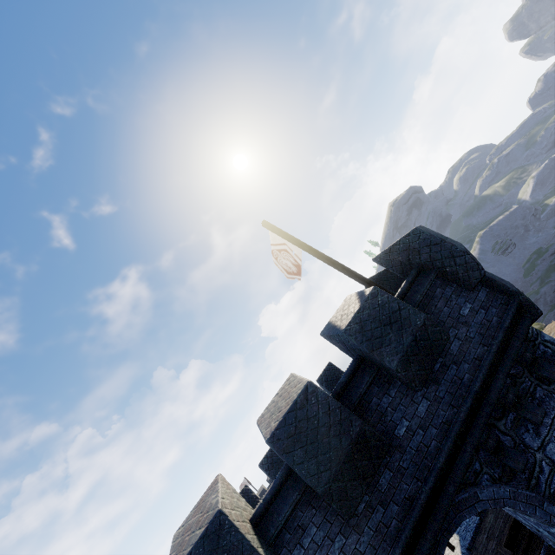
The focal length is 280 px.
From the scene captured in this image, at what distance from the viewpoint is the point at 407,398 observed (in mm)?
5527

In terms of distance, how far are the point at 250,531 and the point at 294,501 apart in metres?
0.85

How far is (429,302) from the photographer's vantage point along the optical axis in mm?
6363

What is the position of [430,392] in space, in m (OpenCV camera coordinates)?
(3.05, 2.29, 5.53)

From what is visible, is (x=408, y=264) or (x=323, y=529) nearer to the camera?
(x=323, y=529)

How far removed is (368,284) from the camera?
7941 millimetres

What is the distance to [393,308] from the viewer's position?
5859mm

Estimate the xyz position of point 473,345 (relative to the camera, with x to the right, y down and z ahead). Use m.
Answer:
(4.13, 1.43, 5.84)

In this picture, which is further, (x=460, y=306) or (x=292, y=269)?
(x=292, y=269)

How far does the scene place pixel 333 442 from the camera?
488 cm

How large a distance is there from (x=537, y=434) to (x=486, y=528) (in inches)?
325

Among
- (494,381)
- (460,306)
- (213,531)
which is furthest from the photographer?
(460,306)

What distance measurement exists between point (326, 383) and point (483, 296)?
10715mm

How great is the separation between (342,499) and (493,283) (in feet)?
18.1

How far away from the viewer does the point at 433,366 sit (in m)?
5.48

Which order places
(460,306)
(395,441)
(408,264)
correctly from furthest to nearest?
(408,264), (460,306), (395,441)

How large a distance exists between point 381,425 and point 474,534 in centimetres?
1041

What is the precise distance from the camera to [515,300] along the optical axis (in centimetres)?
612

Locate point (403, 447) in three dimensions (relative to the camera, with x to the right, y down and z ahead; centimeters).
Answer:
(235, 317, 516)

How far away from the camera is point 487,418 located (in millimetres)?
5289

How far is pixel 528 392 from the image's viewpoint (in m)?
5.77

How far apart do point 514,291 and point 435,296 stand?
5.32ft
